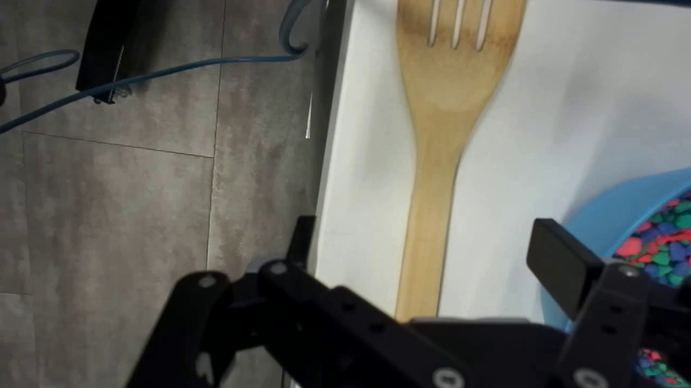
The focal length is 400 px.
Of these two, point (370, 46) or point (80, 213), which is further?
point (80, 213)

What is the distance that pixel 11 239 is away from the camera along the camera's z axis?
1077mm

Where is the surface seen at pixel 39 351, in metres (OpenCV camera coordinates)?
(-0.918, 0.465, 1.178)

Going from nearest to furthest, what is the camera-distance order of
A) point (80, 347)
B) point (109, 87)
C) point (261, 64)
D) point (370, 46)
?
1. point (370, 46)
2. point (109, 87)
3. point (261, 64)
4. point (80, 347)

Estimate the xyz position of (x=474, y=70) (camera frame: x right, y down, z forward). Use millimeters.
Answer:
(62, -61, 193)

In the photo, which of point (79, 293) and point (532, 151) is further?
point (79, 293)

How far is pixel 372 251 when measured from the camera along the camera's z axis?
22.4cm

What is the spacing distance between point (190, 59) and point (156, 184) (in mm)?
345

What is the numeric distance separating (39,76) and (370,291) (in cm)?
112.5

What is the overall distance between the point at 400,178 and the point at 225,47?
0.922m

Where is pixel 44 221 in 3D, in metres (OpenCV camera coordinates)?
(-0.821, 0.069, 1.070)

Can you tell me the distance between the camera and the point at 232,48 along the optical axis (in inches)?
39.06

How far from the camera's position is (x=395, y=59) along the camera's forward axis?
19.4cm

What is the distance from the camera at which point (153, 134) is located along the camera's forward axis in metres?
1.033

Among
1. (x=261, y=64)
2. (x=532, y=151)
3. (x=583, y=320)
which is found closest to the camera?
(x=583, y=320)

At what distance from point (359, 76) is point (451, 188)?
0.077 metres

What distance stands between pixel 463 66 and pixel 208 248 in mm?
1069

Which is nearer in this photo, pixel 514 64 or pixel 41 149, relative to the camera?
pixel 514 64

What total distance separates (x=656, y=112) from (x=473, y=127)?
0.102m

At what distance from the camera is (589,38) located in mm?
199

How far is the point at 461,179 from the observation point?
21.5 cm

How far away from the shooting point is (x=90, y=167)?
1.042 metres

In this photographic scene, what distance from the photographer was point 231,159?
1.070m
